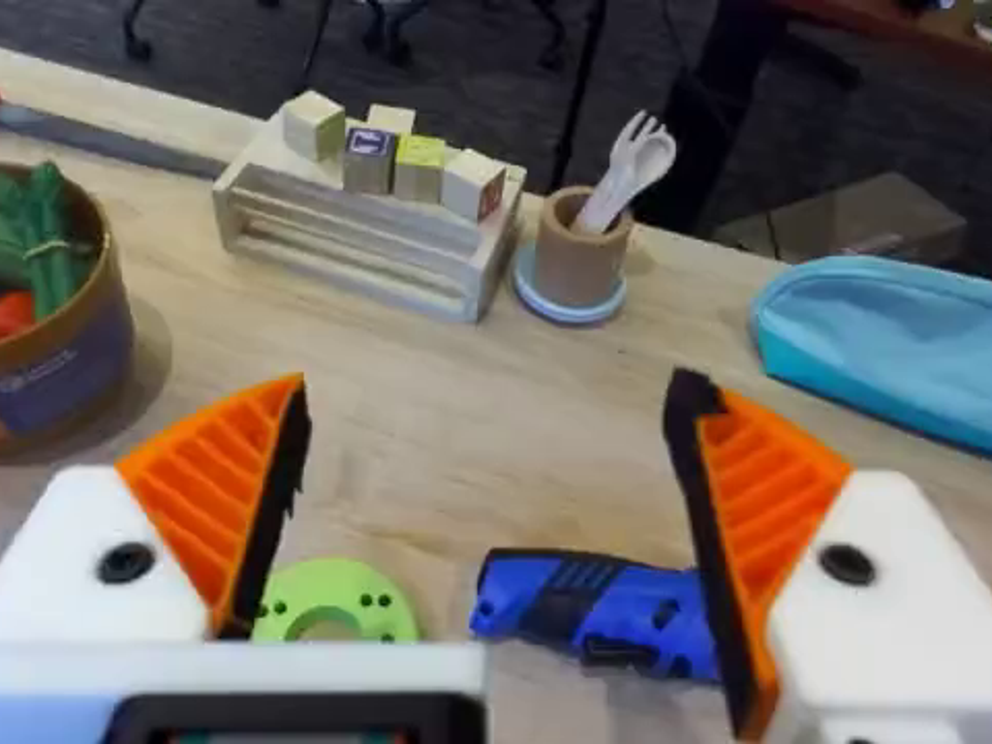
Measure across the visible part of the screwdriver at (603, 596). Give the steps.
Actual size ~ 5.0 cm
Opposite edges: (592, 664), (610, 556)
Size in pixels = sqrt((610 - 592)**2 + (664 - 556)**2) = 109 px
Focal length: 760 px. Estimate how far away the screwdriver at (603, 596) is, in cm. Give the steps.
Depth = focal length * actual size / size in pixels = 760 * 5.0 / 109 = 34.9 cm
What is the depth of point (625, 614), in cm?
35.0
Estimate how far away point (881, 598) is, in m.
0.11
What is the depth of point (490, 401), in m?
0.46
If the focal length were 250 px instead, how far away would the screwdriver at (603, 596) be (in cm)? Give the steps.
Depth = focal length * actual size / size in pixels = 250 * 5.0 / 109 = 11.5 cm
